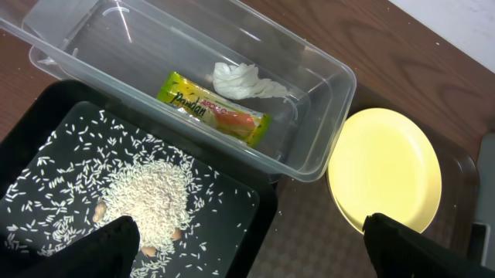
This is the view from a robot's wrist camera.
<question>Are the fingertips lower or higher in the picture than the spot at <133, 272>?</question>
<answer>Higher</answer>
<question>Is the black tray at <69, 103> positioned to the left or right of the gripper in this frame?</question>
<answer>Left</answer>
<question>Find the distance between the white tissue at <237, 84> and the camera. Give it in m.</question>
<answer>About 0.303 metres</answer>
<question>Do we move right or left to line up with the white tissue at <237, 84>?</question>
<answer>Left</answer>
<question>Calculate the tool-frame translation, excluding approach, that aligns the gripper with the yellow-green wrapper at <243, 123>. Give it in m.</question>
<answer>Left: 0.008 metres, down: 0.047 metres</answer>
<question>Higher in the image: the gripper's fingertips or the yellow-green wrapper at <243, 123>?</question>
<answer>The yellow-green wrapper at <243, 123></answer>
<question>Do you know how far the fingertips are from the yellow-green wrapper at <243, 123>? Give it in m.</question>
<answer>About 0.221 metres</answer>
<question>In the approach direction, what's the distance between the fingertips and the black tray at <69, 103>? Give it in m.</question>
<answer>About 0.199 metres</answer>
